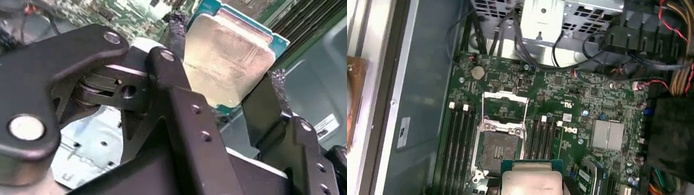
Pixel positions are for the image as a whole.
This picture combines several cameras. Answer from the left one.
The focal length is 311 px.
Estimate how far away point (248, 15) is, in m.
0.314
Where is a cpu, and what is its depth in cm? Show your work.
Position in the image: (224, 59)
Endpoints: (185, 34), (259, 79)
Size in the image = √((259 - 185)² + (79 - 34)²) = 87 px
True size ≈ 4.2 cm
Distance from the camera = focal length · true size / size in the image = 311 · 4.2 / 87 = 15.0 cm
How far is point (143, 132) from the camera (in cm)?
9.5
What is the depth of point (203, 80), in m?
0.150
